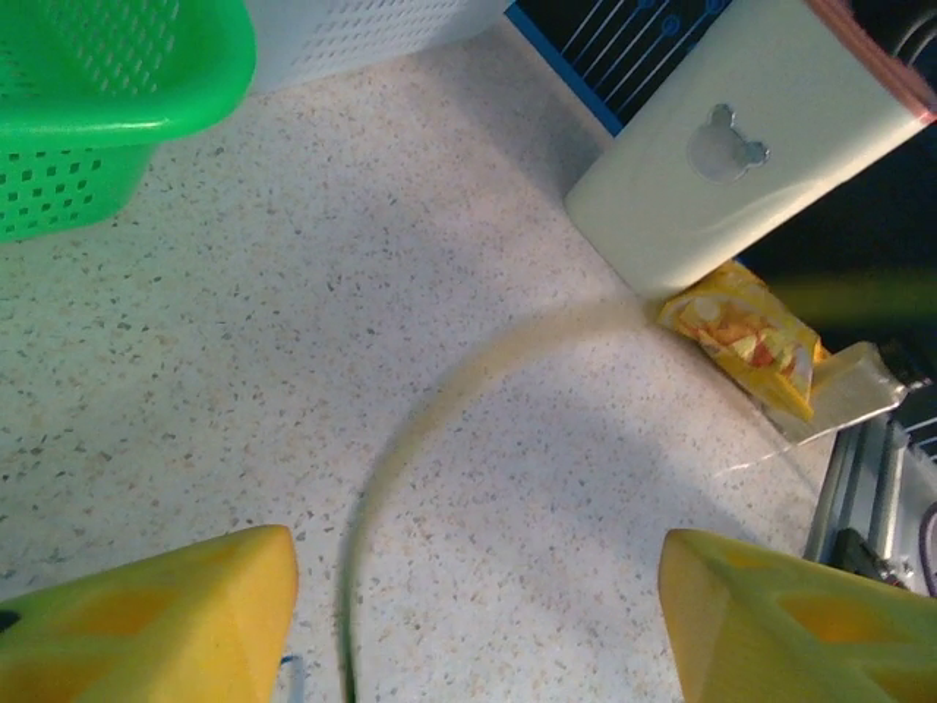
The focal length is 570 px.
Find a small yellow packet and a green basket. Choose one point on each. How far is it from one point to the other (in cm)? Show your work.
Small yellow packet: pixel (729, 311), depth ~ 42.7 cm
Green basket: pixel (106, 79), depth ~ 25.8 cm
Gap in the image plane ~ 37.4 cm
Depth gap = 42.7 - 25.8 = 16.9 cm
Distance = sqrt(gap in the image plane**2 + depth gap**2) = sqrt(37.4**2 + 16.9**2) = 41.0 cm
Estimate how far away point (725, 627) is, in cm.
7.1
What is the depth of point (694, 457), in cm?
38.4
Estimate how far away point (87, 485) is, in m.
0.200
